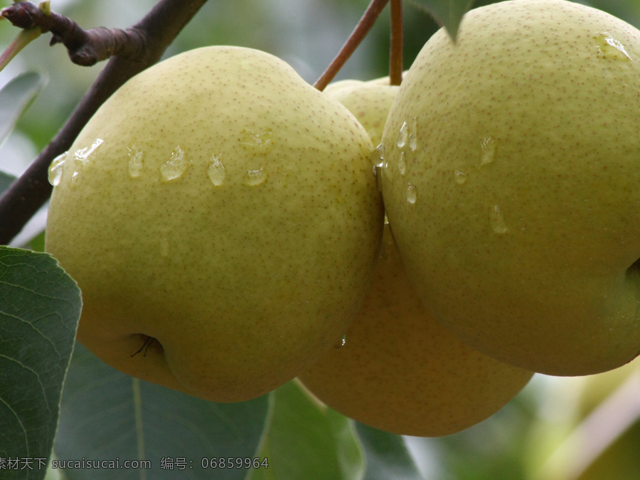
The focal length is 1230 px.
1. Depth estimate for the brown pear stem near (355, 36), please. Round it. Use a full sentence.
The brown pear stem near (355, 36) is at a depth of 32 cm.
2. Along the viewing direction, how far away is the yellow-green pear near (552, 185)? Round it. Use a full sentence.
The camera's distance to the yellow-green pear near (552, 185) comes out to 25 cm.
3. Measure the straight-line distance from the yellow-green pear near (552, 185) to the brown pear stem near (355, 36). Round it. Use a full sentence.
The yellow-green pear near (552, 185) and the brown pear stem near (355, 36) sit about 9 cm from each other.
